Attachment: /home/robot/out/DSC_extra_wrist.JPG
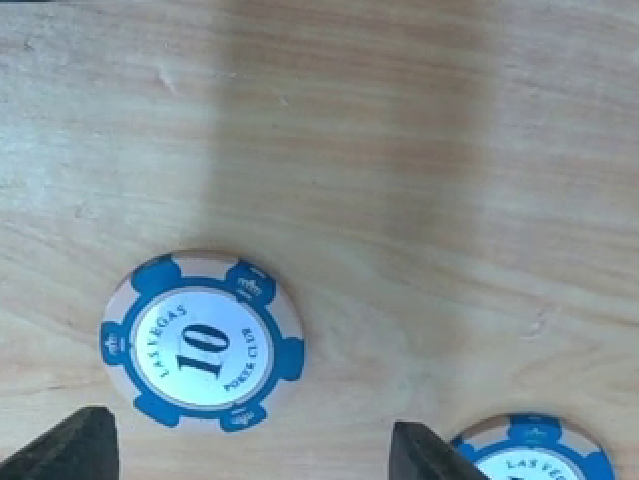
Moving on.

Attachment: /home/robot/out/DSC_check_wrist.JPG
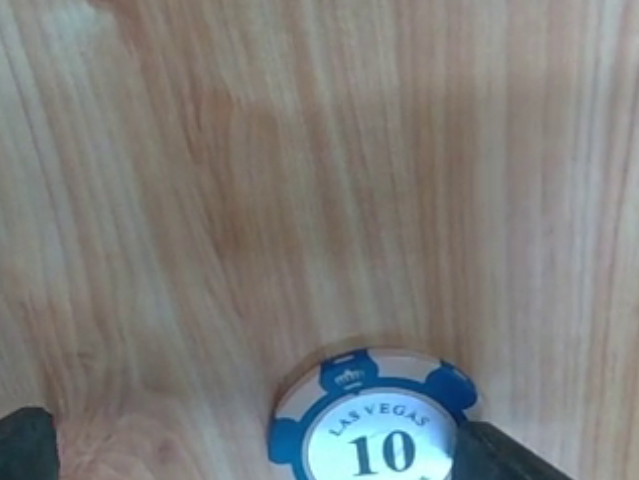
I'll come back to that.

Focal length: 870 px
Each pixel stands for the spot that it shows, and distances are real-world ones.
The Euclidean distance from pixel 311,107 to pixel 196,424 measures 58 millimeters.
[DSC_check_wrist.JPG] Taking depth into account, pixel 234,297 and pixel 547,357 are 52 millimeters apart.
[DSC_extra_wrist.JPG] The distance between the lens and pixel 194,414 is 173 millimeters.
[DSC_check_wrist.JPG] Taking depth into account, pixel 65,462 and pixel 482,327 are 76 millimeters apart.
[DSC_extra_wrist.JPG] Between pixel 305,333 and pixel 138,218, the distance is 39 millimeters.
